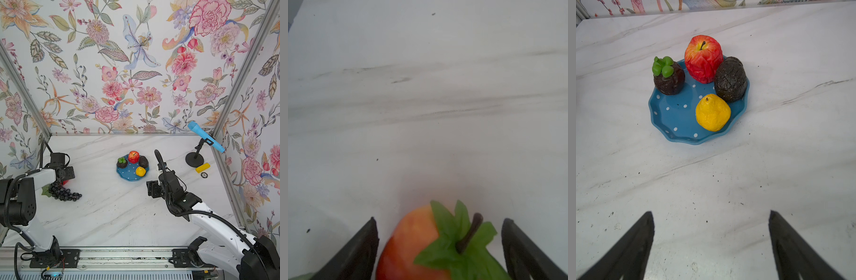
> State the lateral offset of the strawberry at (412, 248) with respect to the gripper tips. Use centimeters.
1.5 centimetres to the left
